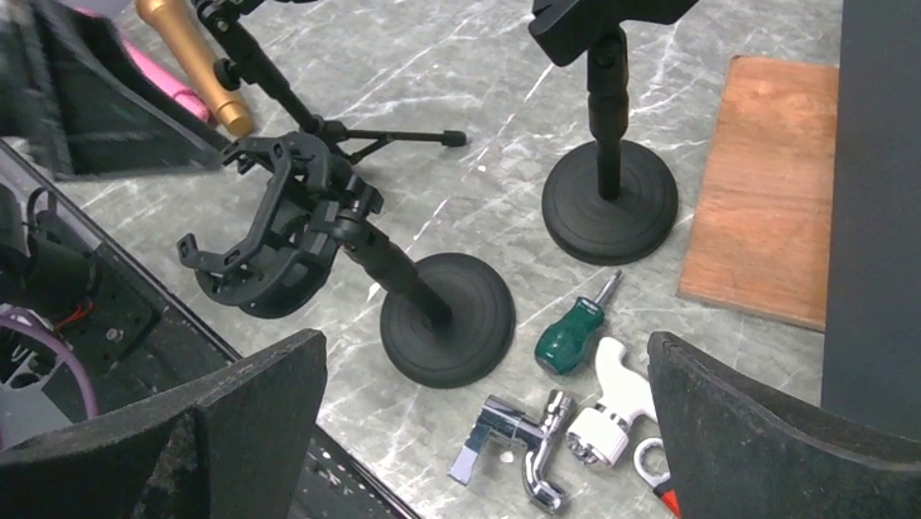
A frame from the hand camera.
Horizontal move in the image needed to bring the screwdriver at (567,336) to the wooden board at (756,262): right.
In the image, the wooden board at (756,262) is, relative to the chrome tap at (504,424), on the right.
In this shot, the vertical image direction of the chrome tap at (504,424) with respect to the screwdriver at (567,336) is down.
